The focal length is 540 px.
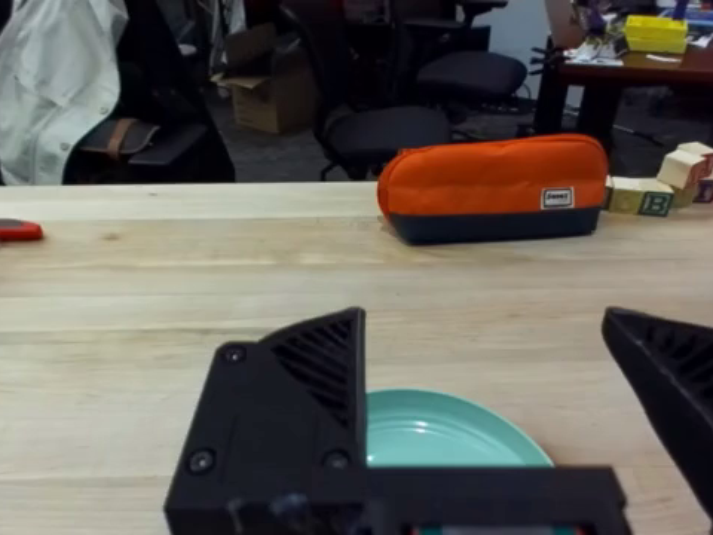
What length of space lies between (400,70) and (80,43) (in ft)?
4.43

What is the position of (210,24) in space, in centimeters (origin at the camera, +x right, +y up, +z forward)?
(-87.0, 144.6, 325.6)

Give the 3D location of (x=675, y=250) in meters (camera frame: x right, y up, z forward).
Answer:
(0.319, 0.017, 0.535)

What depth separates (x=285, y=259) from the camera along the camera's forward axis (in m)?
0.53

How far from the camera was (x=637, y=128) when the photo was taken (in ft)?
9.73

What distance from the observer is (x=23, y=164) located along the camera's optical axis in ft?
4.09

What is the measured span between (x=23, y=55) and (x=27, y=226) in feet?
2.59

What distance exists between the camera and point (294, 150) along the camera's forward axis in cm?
286.7

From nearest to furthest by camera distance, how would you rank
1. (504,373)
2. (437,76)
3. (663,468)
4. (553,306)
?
(663,468) → (504,373) → (553,306) → (437,76)

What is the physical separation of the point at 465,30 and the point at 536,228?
2.03m

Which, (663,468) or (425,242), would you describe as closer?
(663,468)

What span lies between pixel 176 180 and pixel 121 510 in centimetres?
97.9

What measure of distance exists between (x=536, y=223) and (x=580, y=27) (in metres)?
1.51

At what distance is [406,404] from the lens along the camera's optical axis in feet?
1.18

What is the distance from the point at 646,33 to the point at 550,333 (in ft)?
4.81

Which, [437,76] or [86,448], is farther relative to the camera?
[437,76]

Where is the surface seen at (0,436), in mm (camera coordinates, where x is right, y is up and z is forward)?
(-238, -113, 365)

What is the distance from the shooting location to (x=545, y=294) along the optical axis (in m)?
0.48

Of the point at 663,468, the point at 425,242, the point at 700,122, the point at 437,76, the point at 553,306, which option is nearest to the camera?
the point at 663,468

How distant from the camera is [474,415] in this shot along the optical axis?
34.4cm

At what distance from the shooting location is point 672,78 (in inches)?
57.06

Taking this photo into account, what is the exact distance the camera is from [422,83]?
2183 mm

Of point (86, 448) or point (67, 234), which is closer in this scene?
point (86, 448)
